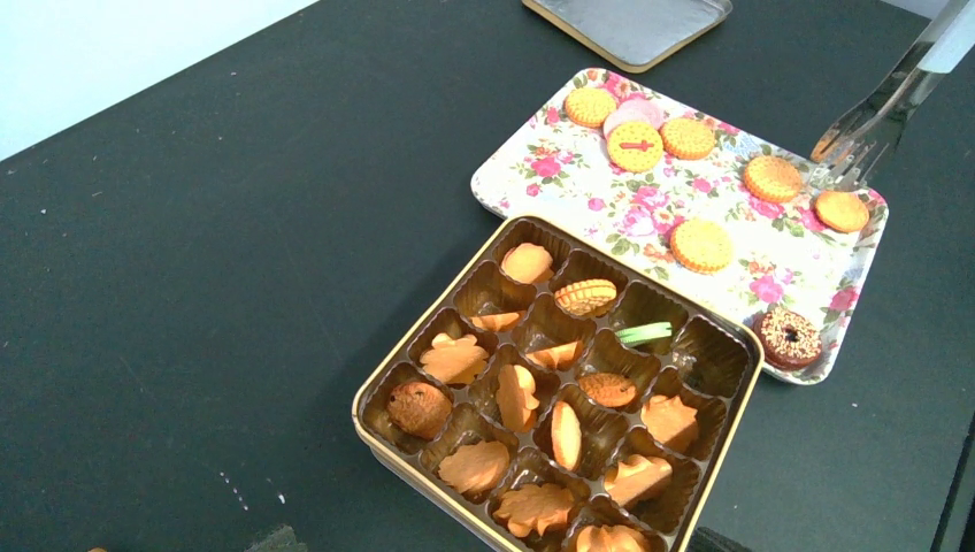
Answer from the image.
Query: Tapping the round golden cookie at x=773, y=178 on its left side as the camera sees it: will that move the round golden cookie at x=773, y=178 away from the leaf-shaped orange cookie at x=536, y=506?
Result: yes
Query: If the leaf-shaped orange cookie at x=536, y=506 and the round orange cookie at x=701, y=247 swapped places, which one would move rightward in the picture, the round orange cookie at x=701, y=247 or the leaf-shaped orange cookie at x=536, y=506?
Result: the leaf-shaped orange cookie
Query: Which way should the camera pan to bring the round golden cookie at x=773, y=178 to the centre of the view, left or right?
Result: right
